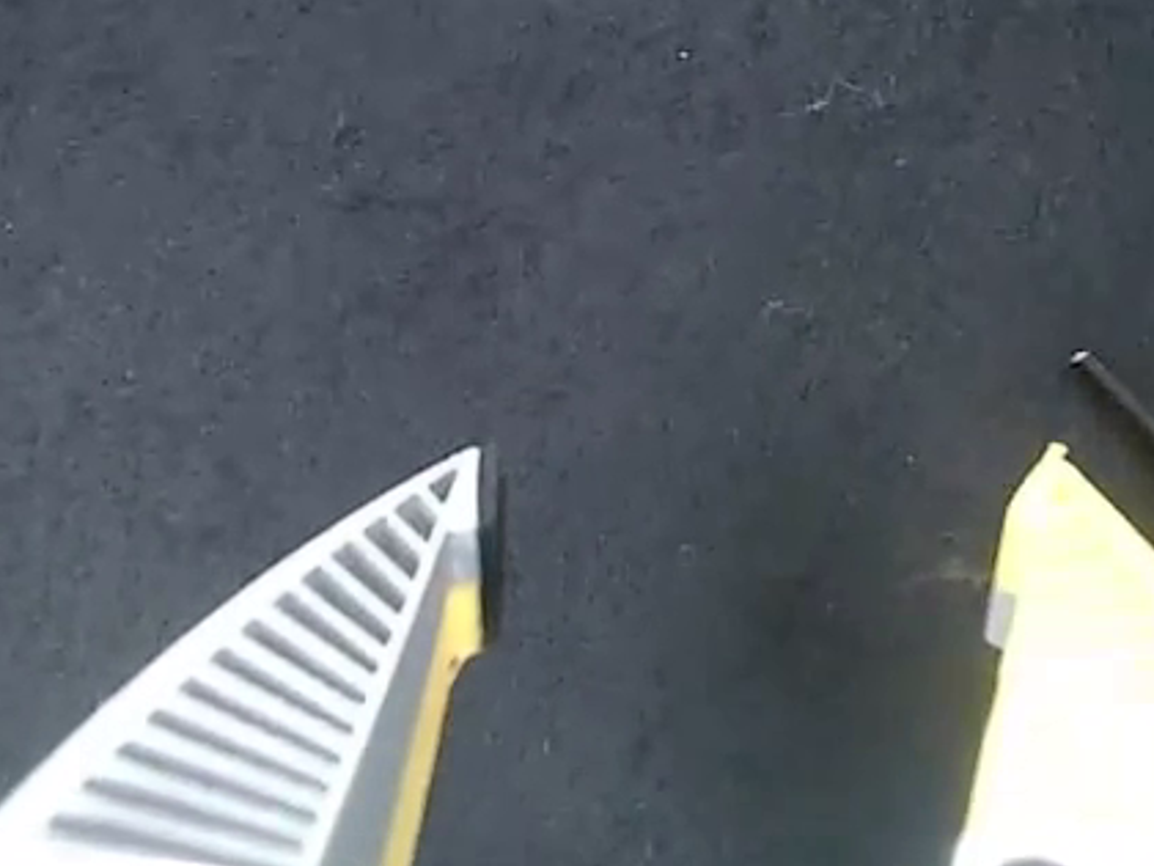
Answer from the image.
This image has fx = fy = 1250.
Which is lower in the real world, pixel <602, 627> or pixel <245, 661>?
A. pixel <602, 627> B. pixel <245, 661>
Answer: A.
